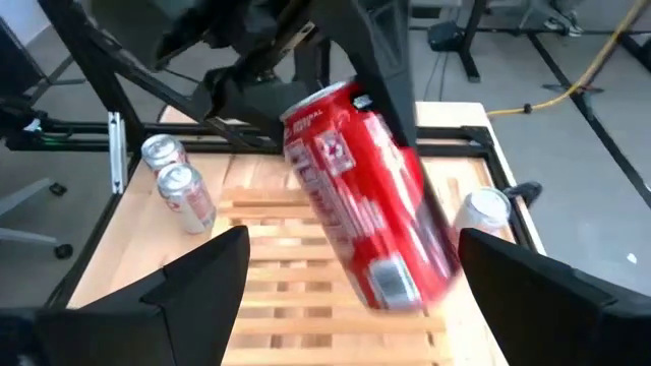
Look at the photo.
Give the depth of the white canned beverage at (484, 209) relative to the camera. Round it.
19 inches
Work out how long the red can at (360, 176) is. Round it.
5 inches
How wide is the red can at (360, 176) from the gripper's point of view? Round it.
2 inches
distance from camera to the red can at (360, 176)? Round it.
6 inches
